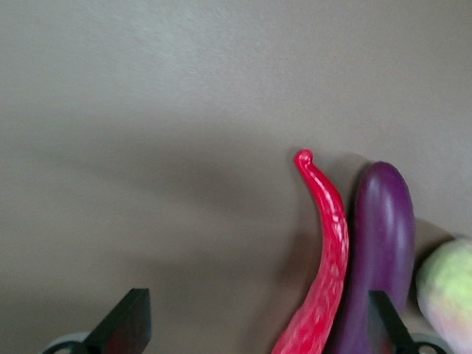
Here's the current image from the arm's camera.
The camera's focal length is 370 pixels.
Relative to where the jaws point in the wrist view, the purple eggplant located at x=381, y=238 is 7mm up.
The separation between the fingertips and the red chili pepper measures 104mm.
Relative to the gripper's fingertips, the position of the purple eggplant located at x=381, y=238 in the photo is higher.
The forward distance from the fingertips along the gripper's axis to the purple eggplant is 69mm.
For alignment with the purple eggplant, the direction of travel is right.
